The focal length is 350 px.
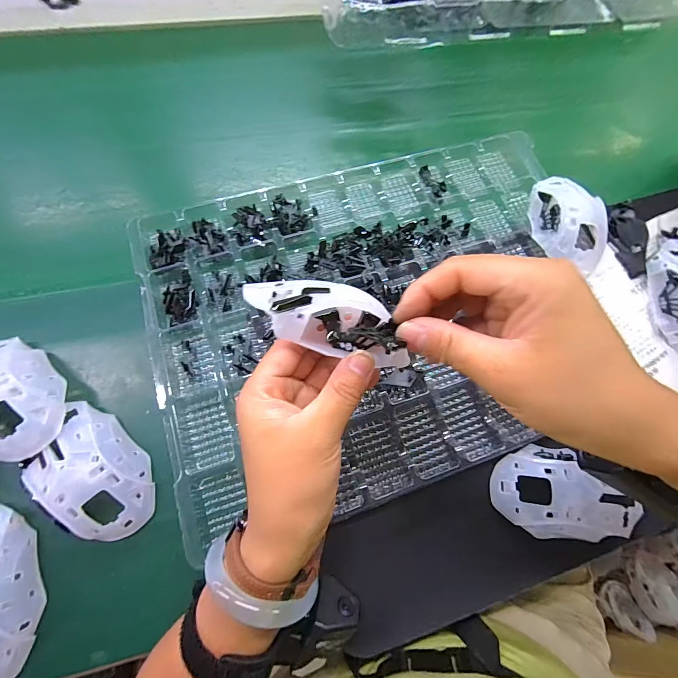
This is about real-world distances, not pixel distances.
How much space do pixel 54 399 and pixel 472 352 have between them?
0.30 m

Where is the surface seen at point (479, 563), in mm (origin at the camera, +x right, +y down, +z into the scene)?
(121, 193, 300)

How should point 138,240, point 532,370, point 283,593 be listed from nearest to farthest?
point 532,370 < point 283,593 < point 138,240

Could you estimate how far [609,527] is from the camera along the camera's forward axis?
26.7cm

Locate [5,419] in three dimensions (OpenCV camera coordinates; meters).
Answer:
(-0.241, 0.058, 0.252)

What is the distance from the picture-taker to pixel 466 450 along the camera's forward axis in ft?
0.96

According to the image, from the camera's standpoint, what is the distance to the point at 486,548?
0.30 m

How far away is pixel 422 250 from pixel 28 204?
1.02 m

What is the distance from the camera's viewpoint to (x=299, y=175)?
40.9 cm

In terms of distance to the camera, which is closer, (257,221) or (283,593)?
(283,593)

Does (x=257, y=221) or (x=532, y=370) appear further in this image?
(x=257, y=221)

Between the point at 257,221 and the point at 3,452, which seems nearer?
the point at 3,452

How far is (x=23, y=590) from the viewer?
0.24m

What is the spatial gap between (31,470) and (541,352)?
33.6cm

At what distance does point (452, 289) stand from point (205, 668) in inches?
9.63

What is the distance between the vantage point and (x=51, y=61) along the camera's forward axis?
67.0 centimetres

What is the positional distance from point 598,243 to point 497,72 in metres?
0.39

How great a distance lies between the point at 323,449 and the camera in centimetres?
17.5

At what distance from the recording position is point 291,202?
1.204 ft

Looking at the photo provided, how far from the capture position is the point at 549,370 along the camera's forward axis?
0.14m

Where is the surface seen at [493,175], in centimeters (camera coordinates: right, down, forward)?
(17.6, -18.7, 39.9)

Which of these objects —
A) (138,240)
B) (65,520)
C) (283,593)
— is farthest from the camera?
(138,240)

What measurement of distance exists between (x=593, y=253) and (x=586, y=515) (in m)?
0.23
